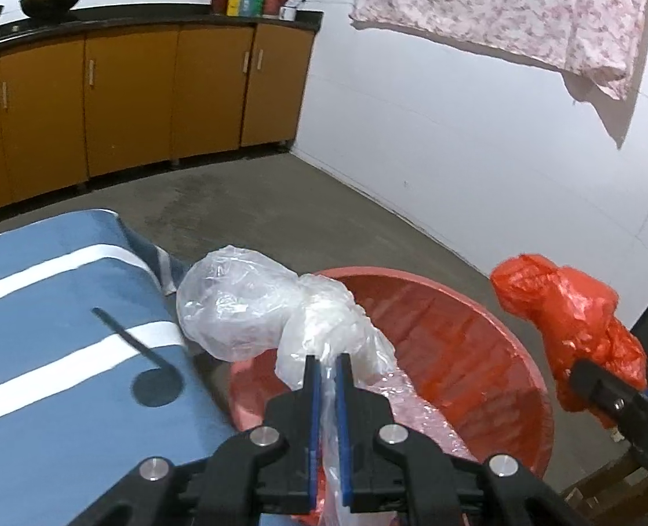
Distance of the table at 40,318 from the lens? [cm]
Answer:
Looks like 22.3 cm.
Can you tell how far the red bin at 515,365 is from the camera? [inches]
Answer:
That's 11.9 in.
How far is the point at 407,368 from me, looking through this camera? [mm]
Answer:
Depth: 408 mm.
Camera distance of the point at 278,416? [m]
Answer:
It's roughly 0.085 m from the lens.
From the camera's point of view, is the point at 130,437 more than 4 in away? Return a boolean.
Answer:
true
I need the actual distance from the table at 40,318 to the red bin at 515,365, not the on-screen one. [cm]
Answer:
Straight line: 43.5 cm.
